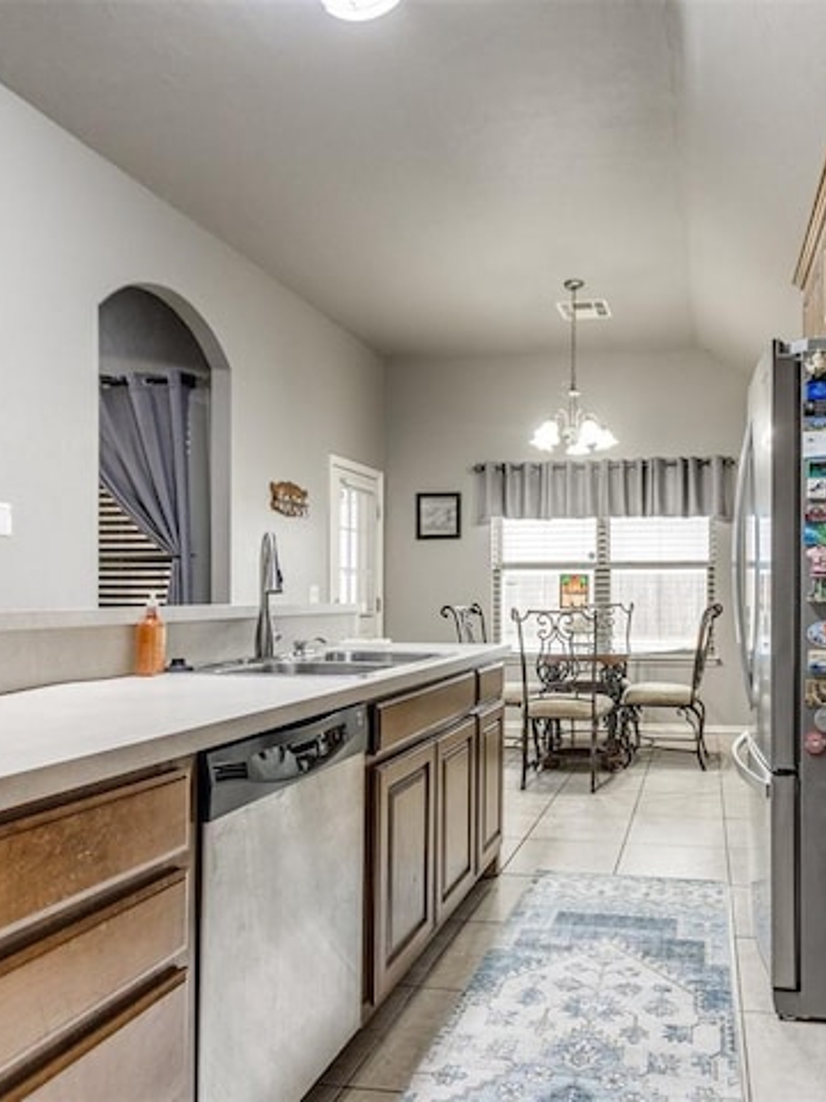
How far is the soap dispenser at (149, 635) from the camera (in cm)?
223.8
